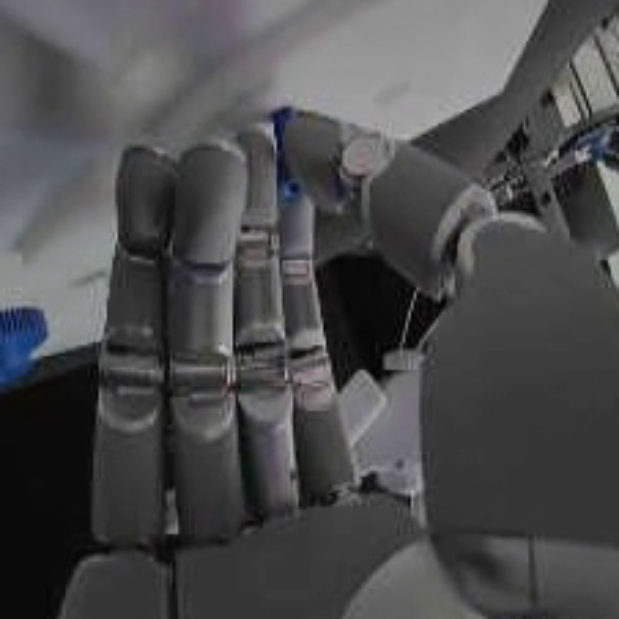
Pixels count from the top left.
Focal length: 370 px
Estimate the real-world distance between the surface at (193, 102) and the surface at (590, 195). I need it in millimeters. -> It's about 1492mm.
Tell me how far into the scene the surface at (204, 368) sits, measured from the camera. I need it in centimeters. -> The depth is 9.0cm.
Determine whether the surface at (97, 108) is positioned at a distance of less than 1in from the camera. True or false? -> false
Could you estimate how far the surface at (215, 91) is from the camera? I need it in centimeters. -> Close to 10.2cm.
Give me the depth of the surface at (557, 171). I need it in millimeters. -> Somewhere near 1134mm.
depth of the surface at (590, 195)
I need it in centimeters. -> I'd estimate 109.2cm.
